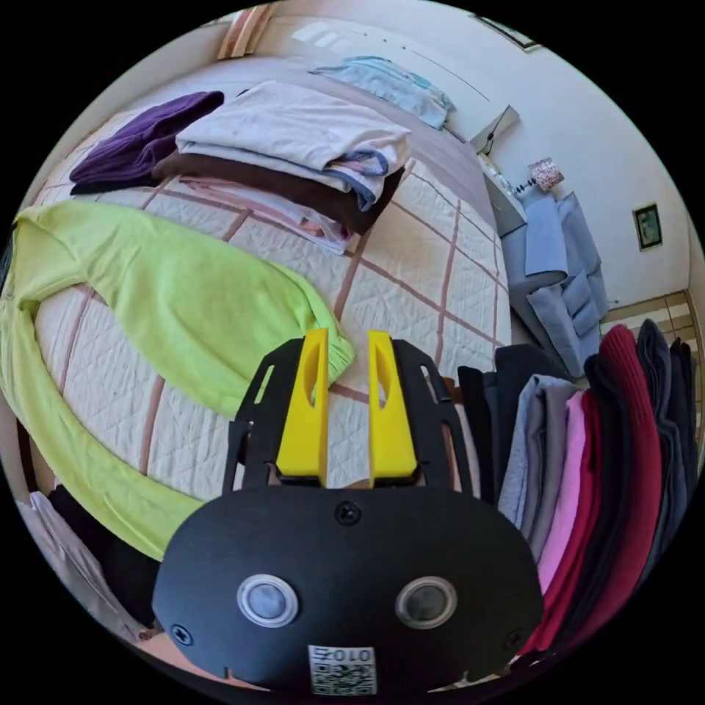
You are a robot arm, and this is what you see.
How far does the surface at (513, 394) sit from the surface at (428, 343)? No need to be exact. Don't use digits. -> one hundred ninety millimetres
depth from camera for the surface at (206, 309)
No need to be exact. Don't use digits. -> two hundred millimetres
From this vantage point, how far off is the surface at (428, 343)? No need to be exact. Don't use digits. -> three hundred thirty-six millimetres
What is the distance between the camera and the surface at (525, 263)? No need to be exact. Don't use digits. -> one thousand eighty-seven millimetres
